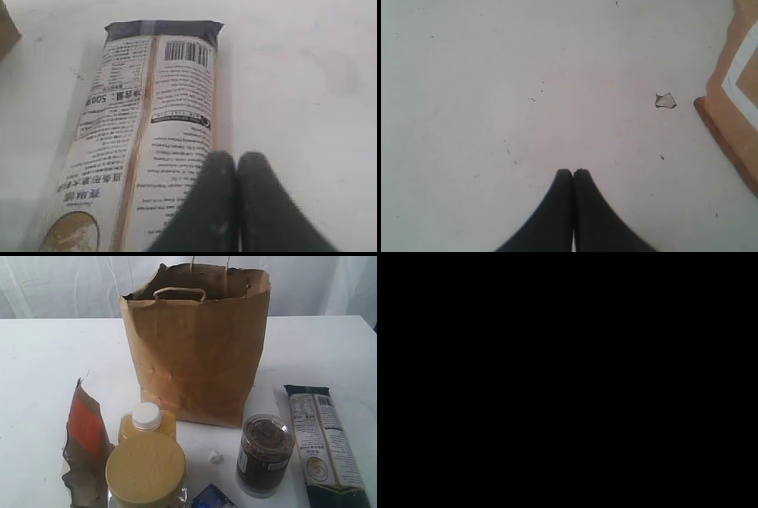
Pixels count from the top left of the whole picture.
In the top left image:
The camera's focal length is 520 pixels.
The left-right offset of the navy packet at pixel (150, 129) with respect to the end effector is 47 mm to the left.
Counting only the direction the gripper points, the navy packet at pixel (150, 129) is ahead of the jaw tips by 170 mm.
